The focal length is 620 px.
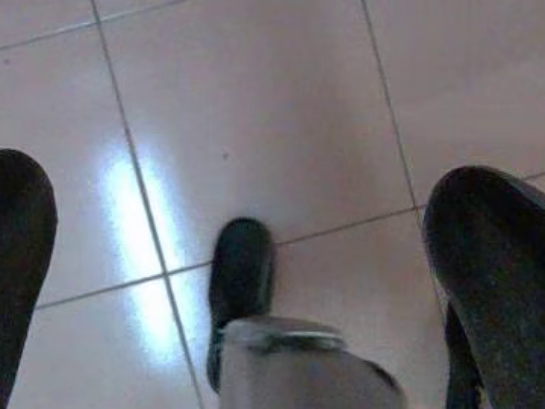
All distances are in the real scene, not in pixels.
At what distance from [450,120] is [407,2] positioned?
142mm

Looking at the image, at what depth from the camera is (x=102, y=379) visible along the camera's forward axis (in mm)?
680

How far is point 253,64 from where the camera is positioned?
0.676 meters

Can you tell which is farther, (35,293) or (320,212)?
(320,212)

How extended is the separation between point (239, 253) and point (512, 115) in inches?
13.73

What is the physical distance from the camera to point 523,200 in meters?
0.089

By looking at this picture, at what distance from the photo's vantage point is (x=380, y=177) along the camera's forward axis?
70.6 cm

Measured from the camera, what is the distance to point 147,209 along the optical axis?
2.212 feet

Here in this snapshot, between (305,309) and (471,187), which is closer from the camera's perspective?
(471,187)

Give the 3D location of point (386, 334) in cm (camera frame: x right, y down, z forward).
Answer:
(12.7, 14.6, 72.1)

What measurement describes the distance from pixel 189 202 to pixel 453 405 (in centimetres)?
34.4

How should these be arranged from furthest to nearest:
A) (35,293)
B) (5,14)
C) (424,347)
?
1. (424,347)
2. (5,14)
3. (35,293)

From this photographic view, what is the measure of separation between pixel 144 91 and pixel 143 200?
0.122 meters

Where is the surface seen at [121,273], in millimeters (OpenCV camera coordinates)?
(-170, 78, 675)

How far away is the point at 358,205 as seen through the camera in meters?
0.706

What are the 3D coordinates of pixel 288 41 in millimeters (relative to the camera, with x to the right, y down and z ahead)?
(17, -182, 680)

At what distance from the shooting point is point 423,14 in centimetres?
69.8

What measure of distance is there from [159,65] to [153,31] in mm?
39

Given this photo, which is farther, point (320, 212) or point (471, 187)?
point (320, 212)

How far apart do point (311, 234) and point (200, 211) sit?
0.127 m

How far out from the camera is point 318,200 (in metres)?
0.700

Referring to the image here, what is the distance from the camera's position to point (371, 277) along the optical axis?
71.4 centimetres

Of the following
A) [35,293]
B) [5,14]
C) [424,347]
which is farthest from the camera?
[424,347]
